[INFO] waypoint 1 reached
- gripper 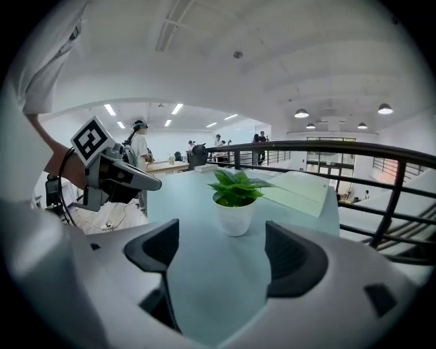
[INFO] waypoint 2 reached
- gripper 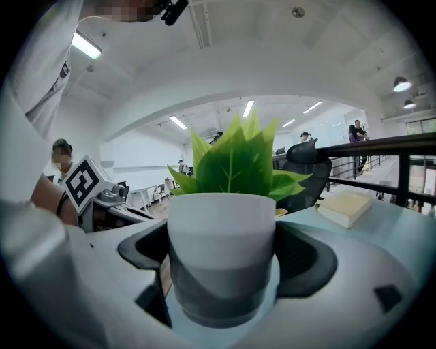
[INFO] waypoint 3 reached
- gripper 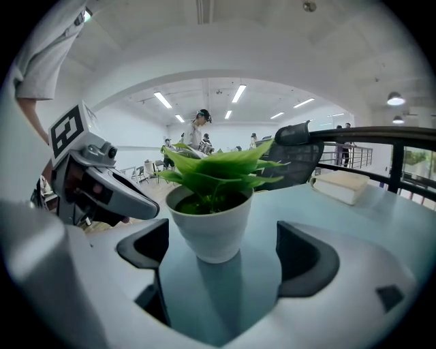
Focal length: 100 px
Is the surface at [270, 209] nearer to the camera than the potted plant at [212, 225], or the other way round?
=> the potted plant at [212, 225]
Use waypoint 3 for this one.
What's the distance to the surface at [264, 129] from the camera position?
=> 5.48m
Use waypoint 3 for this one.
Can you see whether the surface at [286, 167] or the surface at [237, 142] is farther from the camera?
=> the surface at [237, 142]
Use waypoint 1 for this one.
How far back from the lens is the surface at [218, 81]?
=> 2.29m
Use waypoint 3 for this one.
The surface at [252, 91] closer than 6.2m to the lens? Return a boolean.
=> true
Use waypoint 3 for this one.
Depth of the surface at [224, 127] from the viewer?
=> 5.32m
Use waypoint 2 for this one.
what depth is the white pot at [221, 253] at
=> 0.05m
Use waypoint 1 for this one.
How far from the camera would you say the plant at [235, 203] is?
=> 0.23m
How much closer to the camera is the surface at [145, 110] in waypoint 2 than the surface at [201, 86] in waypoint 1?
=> 0.63m
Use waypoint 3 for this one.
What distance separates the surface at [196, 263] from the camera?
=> 0.11m
